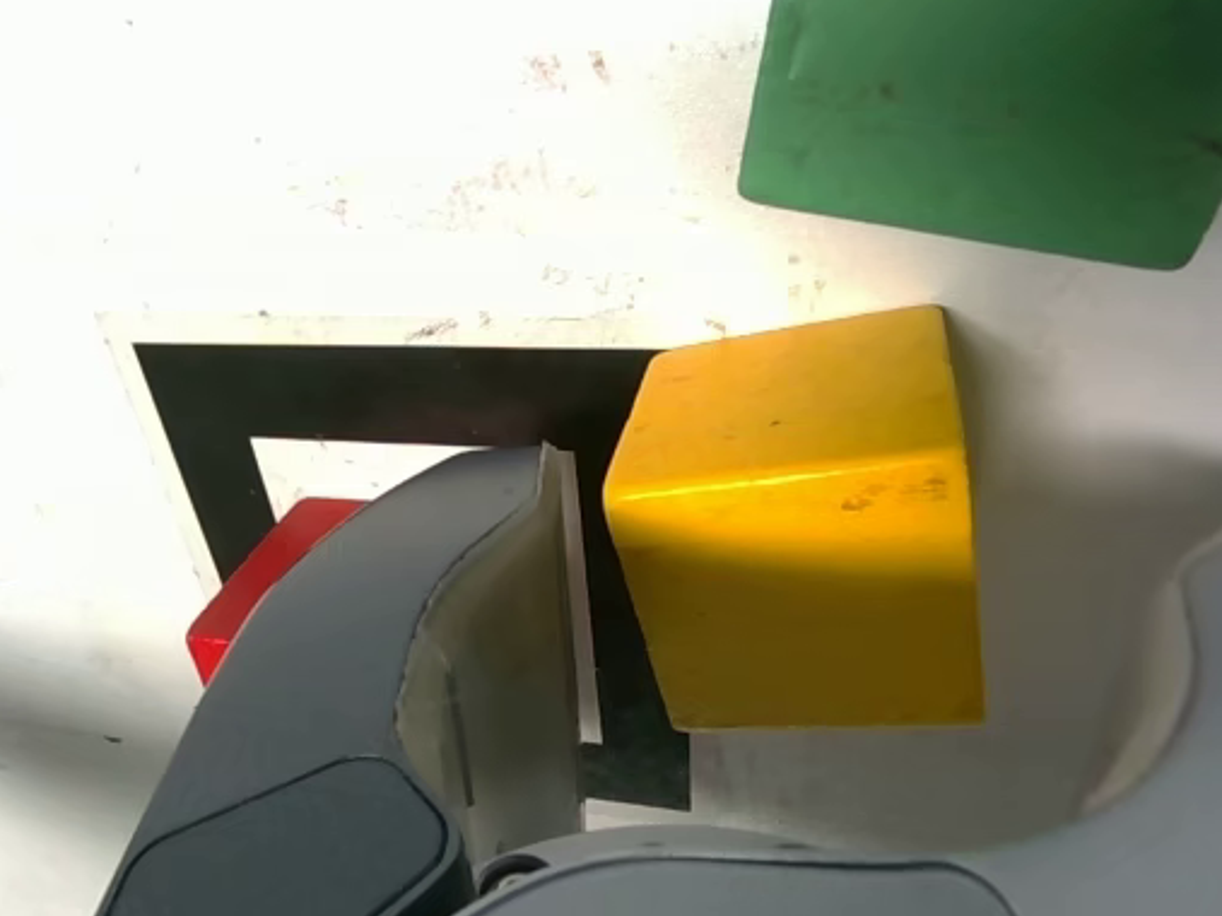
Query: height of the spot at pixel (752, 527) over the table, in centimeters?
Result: 4.3
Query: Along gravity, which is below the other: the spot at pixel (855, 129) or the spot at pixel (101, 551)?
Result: spot at pixel (101, 551)
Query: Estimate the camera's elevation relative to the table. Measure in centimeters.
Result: 13.1
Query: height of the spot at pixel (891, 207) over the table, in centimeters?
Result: 3.9
